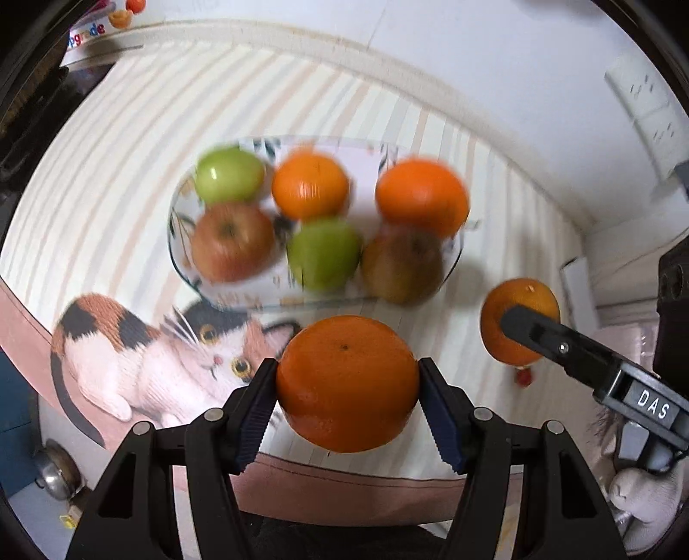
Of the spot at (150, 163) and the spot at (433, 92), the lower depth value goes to the spot at (150, 163).
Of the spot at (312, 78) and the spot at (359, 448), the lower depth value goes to the spot at (359, 448).
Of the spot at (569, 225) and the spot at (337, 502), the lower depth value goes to the spot at (337, 502).
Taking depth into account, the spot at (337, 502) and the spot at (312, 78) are 21 inches apart.
